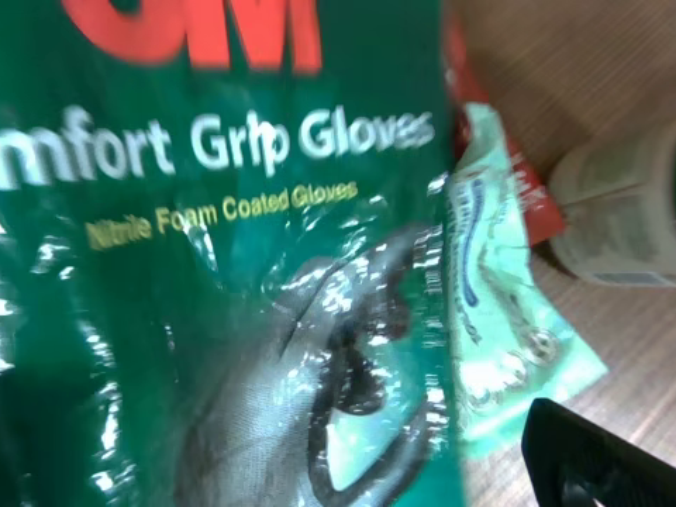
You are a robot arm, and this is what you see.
Who is nearer to the camera, pixel [659, 218] or pixel [658, 311]?
Answer:
pixel [659, 218]
What is the depth value of pixel [613, 278] in inches? Roughly is fine.
Answer:
8 inches
Depth check: is pixel [628, 155] in front of pixel [554, 141] from the camera's point of view?
Answer:
yes
